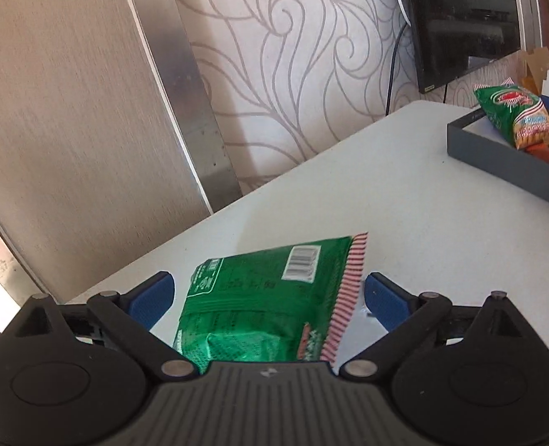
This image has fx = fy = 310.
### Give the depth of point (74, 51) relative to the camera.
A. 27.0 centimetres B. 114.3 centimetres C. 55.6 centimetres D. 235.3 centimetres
A

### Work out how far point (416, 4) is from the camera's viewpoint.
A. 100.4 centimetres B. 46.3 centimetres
B

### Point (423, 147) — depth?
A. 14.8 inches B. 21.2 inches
A

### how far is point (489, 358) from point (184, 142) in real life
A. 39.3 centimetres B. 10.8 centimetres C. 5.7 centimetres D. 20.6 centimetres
A

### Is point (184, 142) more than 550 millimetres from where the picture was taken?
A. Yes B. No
B

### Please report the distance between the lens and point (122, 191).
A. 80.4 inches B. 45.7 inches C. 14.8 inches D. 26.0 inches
C

